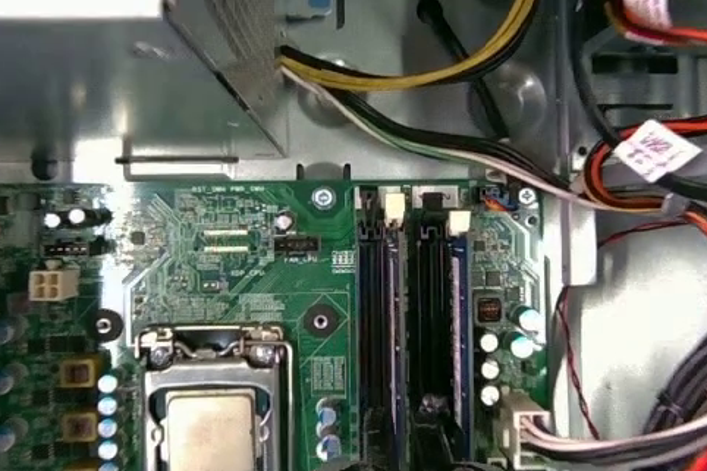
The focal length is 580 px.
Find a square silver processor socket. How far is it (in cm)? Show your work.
Position in the image: (210, 426)
Edges: (164, 440), (257, 437)
Size in pixels = √((257 - 164)² + (440 - 437)²) = 93 px
True size ≈ 3.2 cm
Distance = focal length · true size / size in pixels = 580 · 3.2 / 93 = 20.0 cm
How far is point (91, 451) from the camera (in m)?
0.197
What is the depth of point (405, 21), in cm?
22.0
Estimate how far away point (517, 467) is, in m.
0.182
